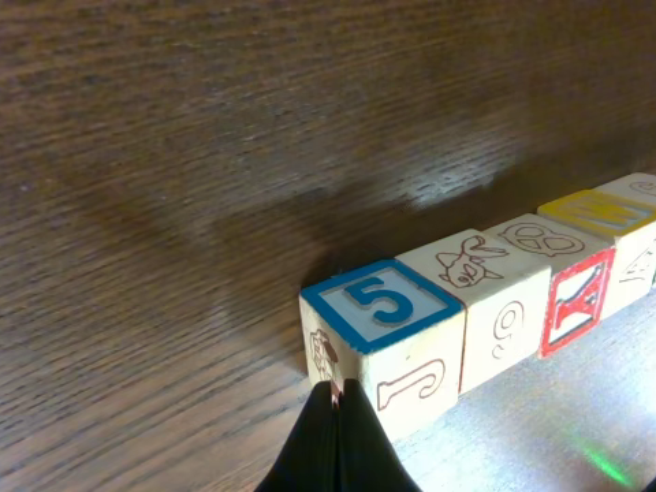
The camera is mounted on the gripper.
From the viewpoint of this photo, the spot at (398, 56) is 10 cm away.
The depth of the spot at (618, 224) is 13 cm.
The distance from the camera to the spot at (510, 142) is 13 cm.
